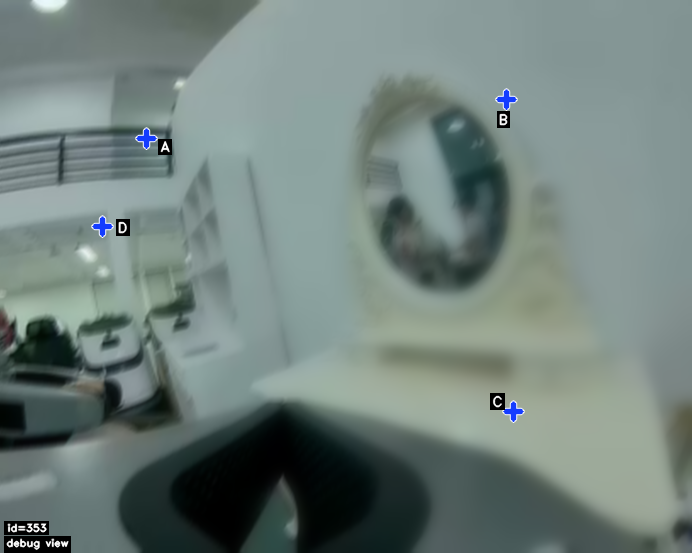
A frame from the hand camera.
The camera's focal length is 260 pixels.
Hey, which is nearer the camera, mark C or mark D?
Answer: mark C
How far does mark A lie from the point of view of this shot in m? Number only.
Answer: 2.68
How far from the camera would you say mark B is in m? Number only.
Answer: 0.51
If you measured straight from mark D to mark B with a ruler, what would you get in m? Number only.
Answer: 4.21
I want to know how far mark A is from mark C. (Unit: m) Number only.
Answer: 4.41
